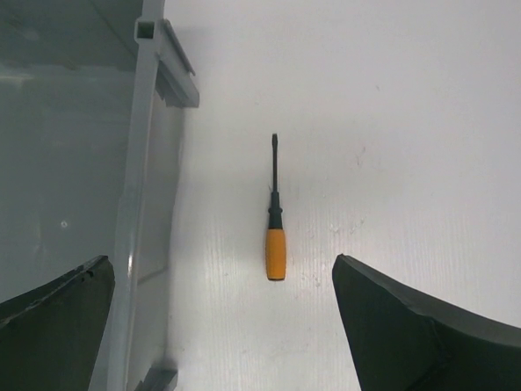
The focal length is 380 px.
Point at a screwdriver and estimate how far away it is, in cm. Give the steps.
Pixel: (274, 237)
Endpoints: (275, 133), (275, 280)
Apparent size = 280 − 133 = 147 px
True size ≈ 16.1 cm
Depth = focal length × true size ÷ apparent size = 380 × 16.1 ÷ 147 = 41.6 cm
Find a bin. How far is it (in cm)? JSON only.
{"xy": [23, 97], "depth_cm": 45.5}
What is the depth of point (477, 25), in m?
0.404
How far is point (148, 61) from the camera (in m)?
0.269
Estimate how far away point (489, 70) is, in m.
0.402
